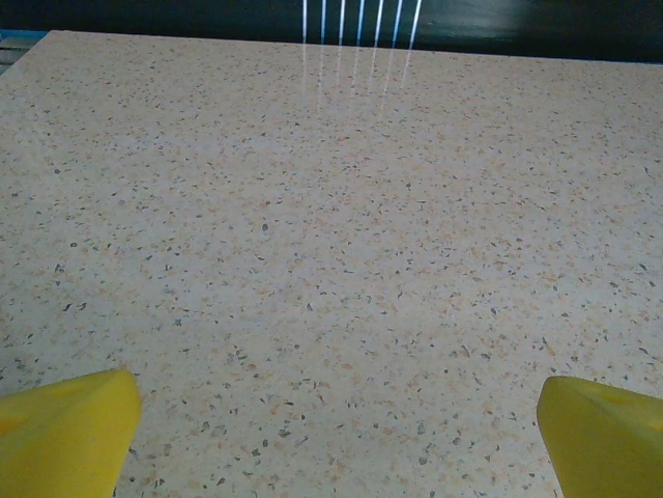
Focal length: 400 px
Input: Compute the depth of pixel (207, 238) in camera coordinates.
Output: 216 mm
Input: how far away is pixel (264, 430) from the camera in this shot
Output: 154 mm
Input: Is pixel (369, 129) nearer than 200 mm to the camera or not? Answer yes or no.
Output: no
